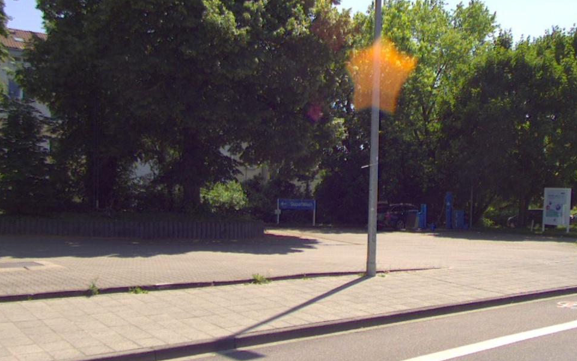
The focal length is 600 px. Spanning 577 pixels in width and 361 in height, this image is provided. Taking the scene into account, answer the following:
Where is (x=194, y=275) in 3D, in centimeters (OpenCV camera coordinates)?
(-176, 172, 1105)

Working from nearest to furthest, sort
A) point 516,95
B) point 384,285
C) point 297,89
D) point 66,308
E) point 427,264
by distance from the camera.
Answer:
point 66,308
point 384,285
point 427,264
point 297,89
point 516,95

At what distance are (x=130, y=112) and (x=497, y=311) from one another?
16.4 m

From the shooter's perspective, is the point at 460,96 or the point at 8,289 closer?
the point at 8,289

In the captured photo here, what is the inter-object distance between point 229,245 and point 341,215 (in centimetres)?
2107

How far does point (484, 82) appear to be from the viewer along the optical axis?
3144cm

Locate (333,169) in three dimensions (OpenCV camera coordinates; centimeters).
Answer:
(324, -70, 4268)

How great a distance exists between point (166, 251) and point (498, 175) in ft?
72.5

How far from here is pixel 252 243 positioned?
2083 centimetres

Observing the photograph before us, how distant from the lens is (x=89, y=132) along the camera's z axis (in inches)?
1025

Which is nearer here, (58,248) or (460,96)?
(58,248)

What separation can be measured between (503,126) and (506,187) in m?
3.28

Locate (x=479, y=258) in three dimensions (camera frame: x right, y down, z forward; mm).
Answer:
(5159, 2029, 16036)

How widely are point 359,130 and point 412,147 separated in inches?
281

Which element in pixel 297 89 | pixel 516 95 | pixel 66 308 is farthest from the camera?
pixel 516 95

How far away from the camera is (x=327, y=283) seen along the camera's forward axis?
10.4 metres

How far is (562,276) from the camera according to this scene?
13.6 meters

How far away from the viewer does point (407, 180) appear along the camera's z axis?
39.8m

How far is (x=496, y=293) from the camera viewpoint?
34.7ft

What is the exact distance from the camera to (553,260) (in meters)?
16.3

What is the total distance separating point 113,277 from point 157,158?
25573mm

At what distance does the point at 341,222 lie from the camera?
3887 cm

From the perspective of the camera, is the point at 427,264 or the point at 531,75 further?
the point at 531,75
